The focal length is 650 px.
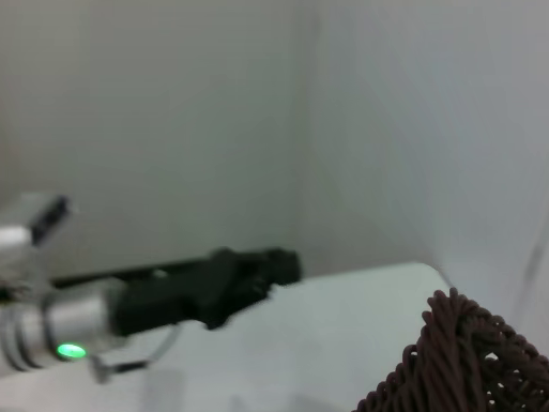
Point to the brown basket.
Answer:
(477, 393)

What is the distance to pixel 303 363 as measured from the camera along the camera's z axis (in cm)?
72.4

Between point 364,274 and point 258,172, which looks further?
point 258,172

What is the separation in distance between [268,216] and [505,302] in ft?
3.416

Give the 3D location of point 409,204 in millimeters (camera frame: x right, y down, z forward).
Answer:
(196, -2, 933)

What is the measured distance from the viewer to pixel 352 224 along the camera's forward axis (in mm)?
1188

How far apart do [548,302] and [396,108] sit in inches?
15.25

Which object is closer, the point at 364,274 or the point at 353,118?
the point at 364,274

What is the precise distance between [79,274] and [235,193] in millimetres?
468

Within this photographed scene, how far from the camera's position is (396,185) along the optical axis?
967mm

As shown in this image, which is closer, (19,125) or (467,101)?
(467,101)

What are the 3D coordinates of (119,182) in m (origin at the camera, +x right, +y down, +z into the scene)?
(-0.371, -0.057, 1.573)

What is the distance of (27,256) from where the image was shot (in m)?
0.466

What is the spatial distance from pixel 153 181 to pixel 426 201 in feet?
2.853

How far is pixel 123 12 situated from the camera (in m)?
1.311

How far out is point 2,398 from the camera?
2.235 ft

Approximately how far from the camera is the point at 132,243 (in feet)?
5.603

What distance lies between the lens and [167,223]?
1681mm
